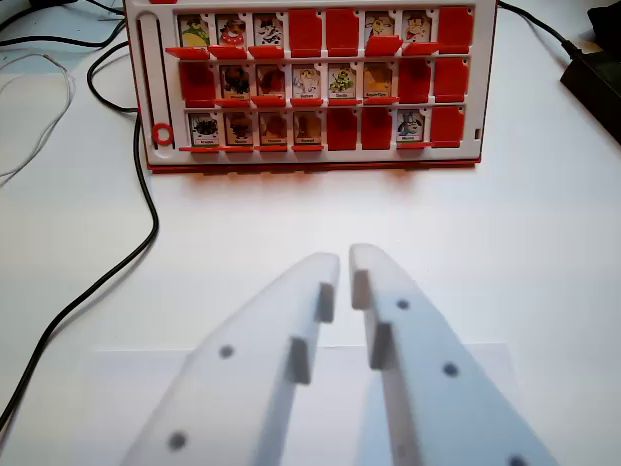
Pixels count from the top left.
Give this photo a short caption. Gripper facing a red and white flip-card game
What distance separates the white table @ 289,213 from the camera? 30.3 cm
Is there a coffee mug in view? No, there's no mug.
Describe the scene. A red and white game board with rows of flip-up picture cards sits at the far side of a white surface, with some flaps up and others down. Black cables run along the left and upper right, and a thin white cord lies at the left. The pale fingers of a gripper reach in from the bottom, with nothing between them.
